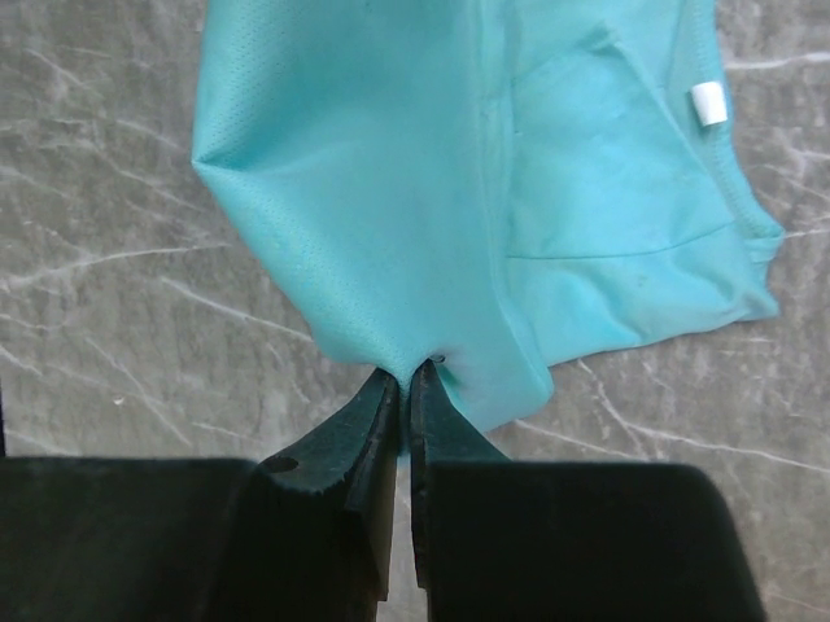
direct distance the small white neck label located at x=707, y=93–the cloth located at x=511, y=239 = 14.5 cm
the small white neck label len = 2.5 cm
